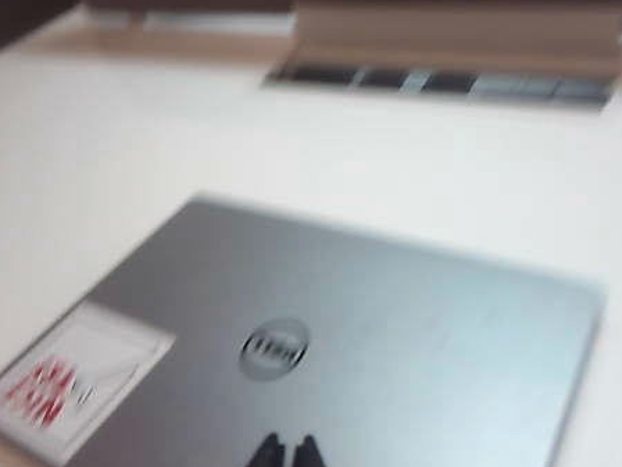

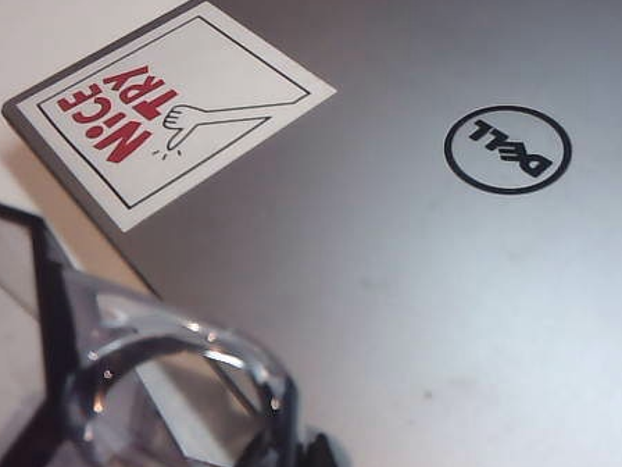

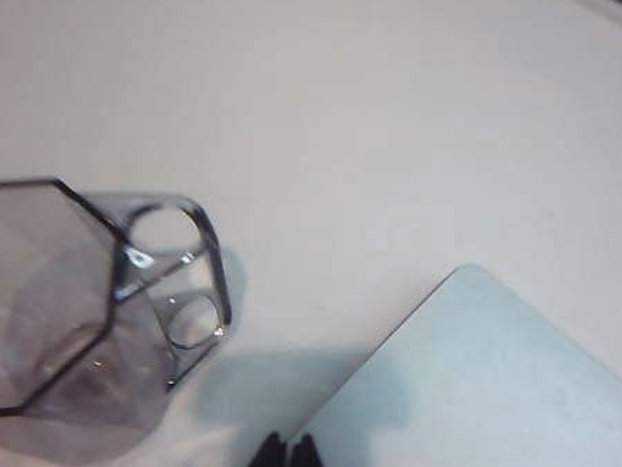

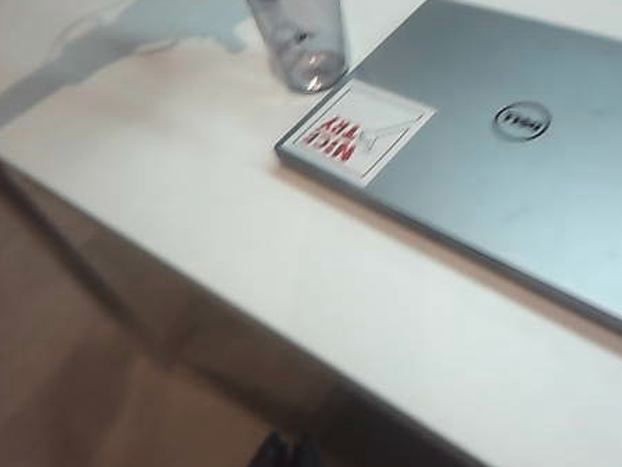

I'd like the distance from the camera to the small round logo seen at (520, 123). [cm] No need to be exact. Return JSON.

{"value_cm": 46}

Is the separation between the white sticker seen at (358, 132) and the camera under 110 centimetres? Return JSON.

{"value": true}

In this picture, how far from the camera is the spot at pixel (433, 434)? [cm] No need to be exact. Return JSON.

{"value_cm": 36}

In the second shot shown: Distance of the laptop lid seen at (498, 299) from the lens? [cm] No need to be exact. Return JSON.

{"value_cm": 17}

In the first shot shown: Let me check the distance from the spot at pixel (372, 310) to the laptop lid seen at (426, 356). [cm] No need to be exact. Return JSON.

{"value_cm": 5}

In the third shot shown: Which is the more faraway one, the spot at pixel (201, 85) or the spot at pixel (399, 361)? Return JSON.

{"value": "spot at pixel (201, 85)"}

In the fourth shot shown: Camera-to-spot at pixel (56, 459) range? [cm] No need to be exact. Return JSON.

{"value_cm": 134}

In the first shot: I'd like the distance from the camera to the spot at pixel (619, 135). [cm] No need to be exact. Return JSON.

{"value_cm": 49}

